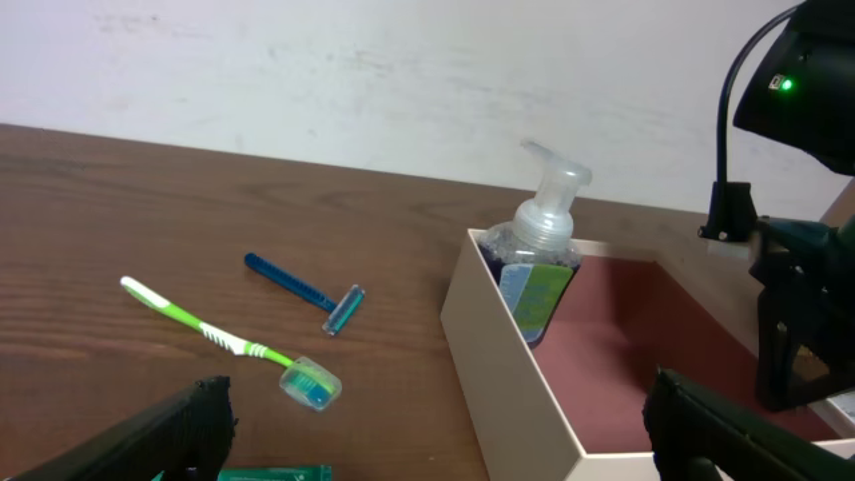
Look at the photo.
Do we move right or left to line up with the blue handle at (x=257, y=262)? left
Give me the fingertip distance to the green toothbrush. 21.6 cm
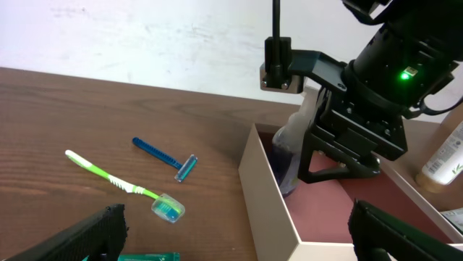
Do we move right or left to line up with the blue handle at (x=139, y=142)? left
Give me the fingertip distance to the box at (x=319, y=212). 30.1 cm
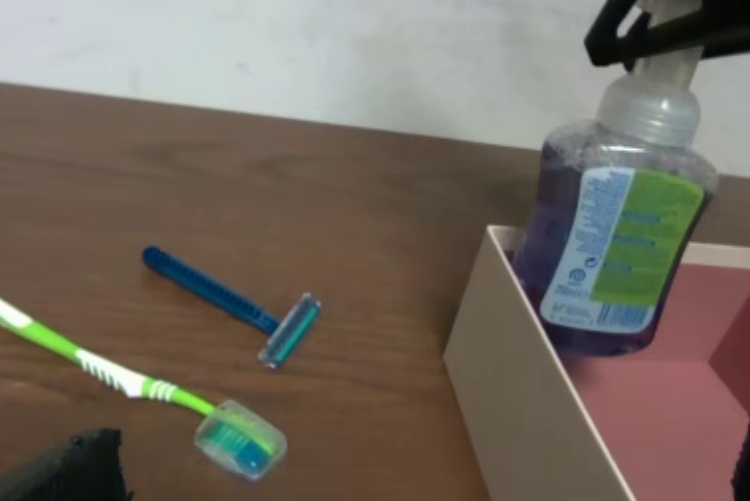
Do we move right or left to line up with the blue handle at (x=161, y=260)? left
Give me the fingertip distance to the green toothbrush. 21.8 cm
